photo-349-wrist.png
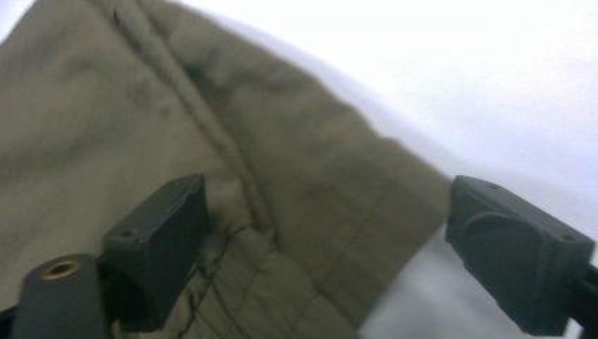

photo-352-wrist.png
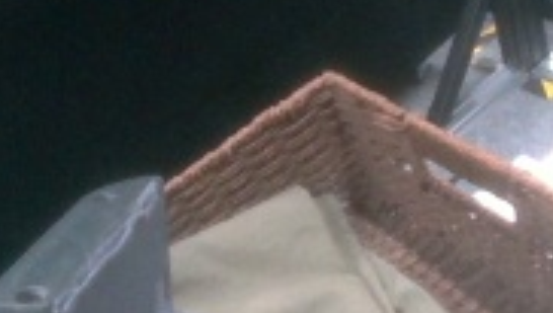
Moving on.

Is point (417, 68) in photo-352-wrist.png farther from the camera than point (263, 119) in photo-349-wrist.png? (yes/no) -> yes
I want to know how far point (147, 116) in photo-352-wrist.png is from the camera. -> roughly 115.6 cm
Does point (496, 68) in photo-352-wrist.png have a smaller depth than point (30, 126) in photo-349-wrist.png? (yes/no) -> no
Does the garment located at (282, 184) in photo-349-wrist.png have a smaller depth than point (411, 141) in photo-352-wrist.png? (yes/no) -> yes
